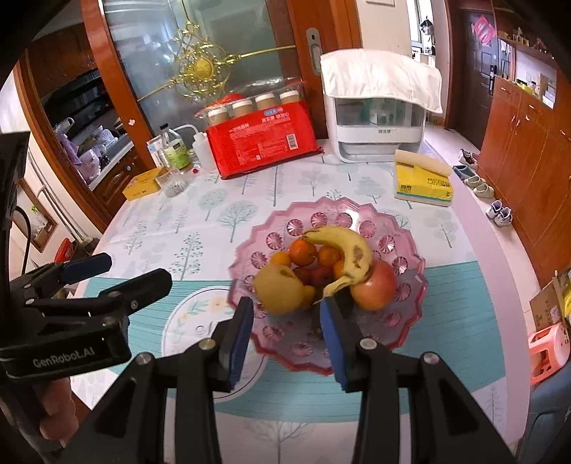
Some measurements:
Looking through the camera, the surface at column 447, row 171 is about 35.2 centimetres away.
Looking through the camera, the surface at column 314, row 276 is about 32.1 centimetres away.
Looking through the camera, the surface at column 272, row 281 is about 27.0 centimetres away.
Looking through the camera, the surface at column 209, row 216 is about 50.4 centimetres away.
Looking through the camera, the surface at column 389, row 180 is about 47.3 centimetres away.
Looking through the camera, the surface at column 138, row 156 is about 145.9 centimetres away.
